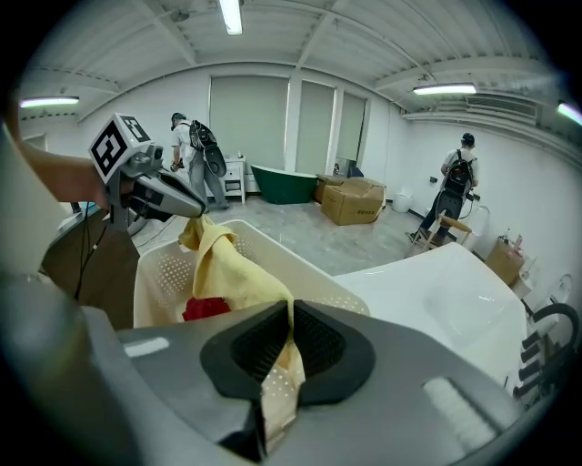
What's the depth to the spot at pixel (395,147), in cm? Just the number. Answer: 294.5
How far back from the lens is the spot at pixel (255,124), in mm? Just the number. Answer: 2394
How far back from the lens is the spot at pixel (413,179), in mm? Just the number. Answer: 2976
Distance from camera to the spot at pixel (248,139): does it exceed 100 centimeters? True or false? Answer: true
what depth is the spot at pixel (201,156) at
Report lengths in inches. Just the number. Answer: 62.6
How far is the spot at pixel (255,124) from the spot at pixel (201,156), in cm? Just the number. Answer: 154.0
